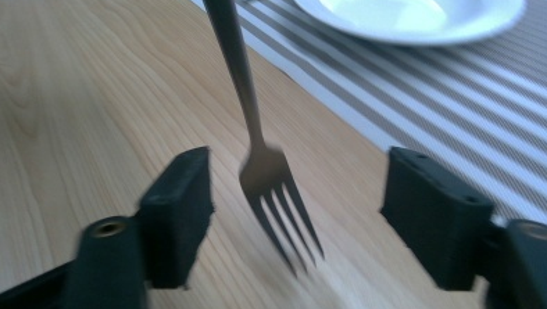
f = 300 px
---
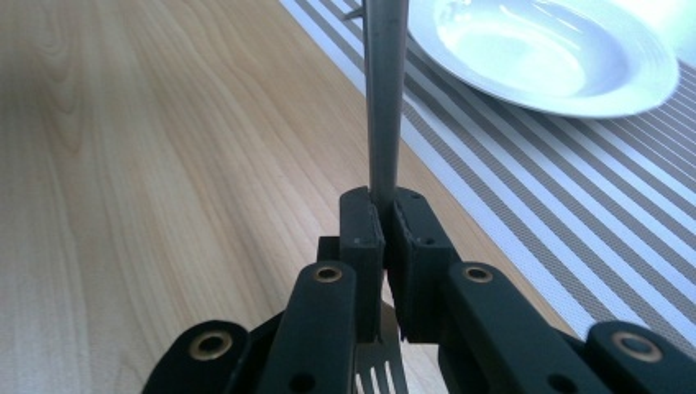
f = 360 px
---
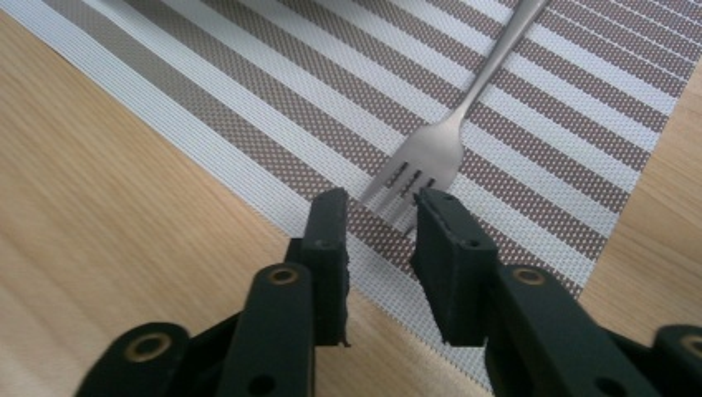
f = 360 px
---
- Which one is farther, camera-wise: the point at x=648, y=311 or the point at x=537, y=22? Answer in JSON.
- {"answer": "point at x=537, y=22"}
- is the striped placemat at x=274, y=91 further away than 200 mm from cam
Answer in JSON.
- {"answer": false}
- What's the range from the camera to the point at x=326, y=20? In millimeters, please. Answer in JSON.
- {"answer_mm": 165}
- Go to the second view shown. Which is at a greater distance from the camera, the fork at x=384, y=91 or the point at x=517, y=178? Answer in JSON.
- {"answer": "point at x=517, y=178"}
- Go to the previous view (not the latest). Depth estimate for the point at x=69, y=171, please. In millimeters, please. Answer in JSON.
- {"answer_mm": 219}
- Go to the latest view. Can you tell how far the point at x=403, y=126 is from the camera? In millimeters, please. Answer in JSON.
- {"answer_mm": 147}
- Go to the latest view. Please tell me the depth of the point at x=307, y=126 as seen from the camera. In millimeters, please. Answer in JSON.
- {"answer_mm": 145}
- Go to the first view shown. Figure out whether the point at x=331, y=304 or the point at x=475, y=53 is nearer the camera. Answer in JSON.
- {"answer": "point at x=331, y=304"}
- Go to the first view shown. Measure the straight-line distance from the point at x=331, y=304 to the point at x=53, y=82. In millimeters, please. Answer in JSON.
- {"answer_mm": 293}
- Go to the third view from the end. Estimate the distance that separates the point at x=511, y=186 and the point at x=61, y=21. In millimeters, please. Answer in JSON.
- {"answer_mm": 452}
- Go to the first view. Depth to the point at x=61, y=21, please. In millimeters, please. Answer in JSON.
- {"answer_mm": 339}
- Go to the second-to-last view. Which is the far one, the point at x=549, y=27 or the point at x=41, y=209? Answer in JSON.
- {"answer": "point at x=549, y=27"}
